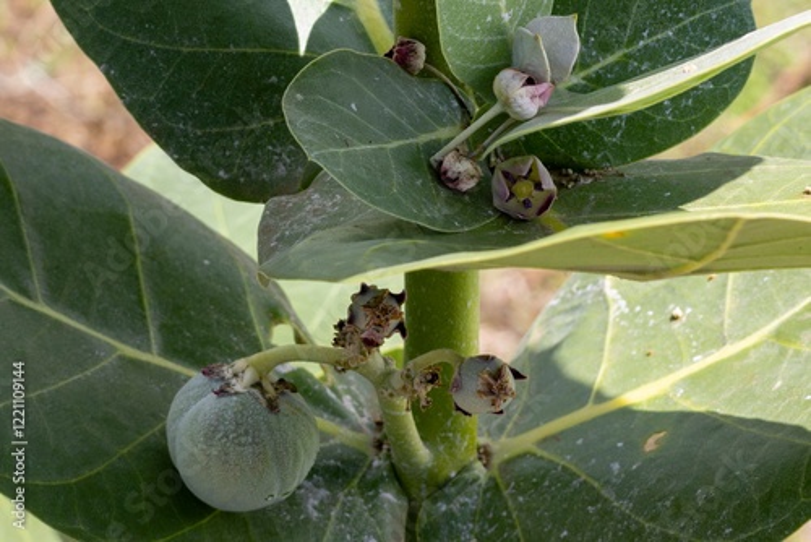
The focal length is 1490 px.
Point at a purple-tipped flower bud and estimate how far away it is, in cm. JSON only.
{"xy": [484, 385], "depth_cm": 39.1}
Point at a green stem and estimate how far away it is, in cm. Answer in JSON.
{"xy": [441, 331], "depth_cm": 45.4}
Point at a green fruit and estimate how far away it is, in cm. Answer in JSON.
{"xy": [240, 445], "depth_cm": 40.1}
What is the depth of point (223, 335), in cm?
48.1
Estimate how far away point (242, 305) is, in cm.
49.0
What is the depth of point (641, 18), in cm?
40.1
